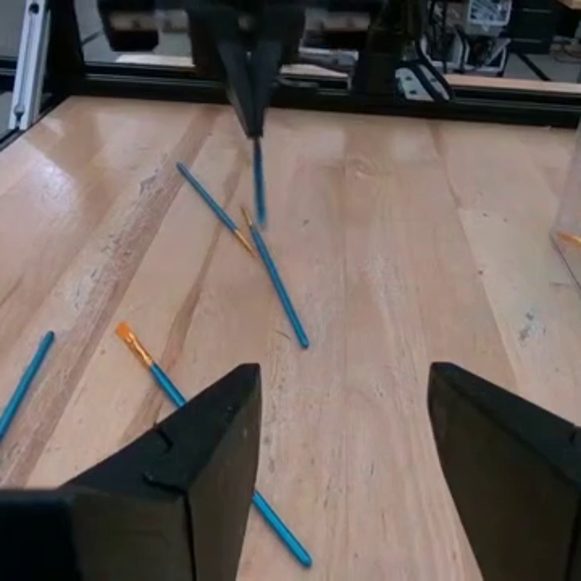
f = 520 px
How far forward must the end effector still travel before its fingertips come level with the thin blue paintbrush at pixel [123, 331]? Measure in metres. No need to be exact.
~0.18 m
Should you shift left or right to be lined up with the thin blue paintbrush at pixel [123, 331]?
left
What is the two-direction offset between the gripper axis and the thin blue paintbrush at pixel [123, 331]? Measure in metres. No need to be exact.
left: 0.11 m, down: 0.07 m
